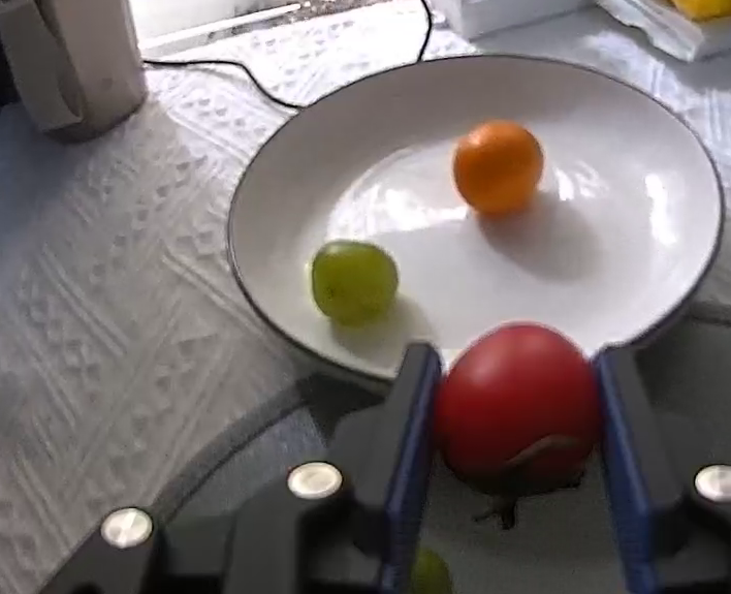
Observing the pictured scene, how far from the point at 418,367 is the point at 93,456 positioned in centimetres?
15.2

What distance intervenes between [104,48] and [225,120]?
83mm

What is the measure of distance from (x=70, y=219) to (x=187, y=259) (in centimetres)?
8.1

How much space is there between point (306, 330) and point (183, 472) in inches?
2.52

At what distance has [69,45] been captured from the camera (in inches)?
11.41

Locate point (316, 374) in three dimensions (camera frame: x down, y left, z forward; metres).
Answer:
(0.026, 0.017, 0.215)

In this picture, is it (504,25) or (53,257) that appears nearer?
(53,257)

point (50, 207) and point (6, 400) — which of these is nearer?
point (6, 400)

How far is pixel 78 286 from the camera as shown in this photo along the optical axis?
0.858 ft

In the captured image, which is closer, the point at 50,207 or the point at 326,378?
the point at 326,378

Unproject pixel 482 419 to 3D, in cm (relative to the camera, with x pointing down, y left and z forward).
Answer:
(2.1, -1.9, 10.3)

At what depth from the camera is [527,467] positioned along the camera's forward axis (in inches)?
3.96

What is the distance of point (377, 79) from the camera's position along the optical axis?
277mm

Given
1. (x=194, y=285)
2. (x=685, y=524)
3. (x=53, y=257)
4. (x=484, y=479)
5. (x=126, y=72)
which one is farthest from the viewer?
(x=126, y=72)

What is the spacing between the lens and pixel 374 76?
27.7 cm

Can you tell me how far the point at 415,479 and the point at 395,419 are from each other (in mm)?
11

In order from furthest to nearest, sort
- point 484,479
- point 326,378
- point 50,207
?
1. point 50,207
2. point 326,378
3. point 484,479

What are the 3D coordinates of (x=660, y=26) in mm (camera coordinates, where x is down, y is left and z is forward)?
(-148, -158, 296)

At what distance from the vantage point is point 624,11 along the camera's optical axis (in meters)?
0.315

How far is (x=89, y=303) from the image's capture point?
25.5cm

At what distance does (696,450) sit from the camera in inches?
3.26

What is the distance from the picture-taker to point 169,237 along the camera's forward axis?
272 mm

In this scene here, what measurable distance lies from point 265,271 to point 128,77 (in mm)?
194
